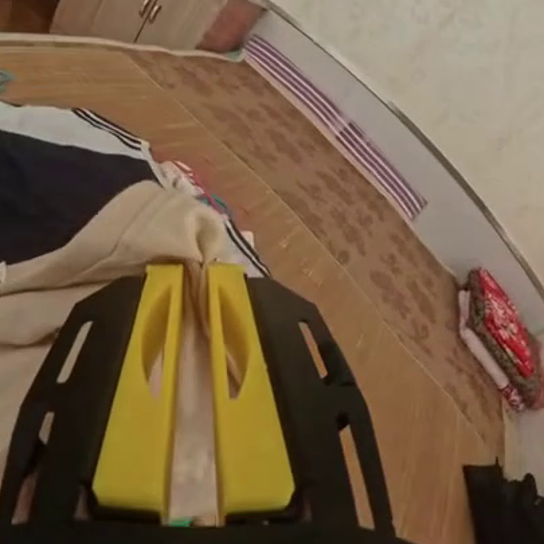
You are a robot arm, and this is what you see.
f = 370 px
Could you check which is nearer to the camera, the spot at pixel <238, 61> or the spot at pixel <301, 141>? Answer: spot at pixel <301, 141>
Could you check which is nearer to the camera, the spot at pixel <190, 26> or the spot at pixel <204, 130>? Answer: spot at pixel <204, 130>
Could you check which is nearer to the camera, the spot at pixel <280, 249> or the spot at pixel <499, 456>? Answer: spot at pixel <280, 249>
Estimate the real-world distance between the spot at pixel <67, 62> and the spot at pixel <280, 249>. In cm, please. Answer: 77.7
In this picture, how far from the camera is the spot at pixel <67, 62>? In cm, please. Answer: 84.0
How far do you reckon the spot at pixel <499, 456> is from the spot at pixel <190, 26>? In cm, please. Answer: 216.3
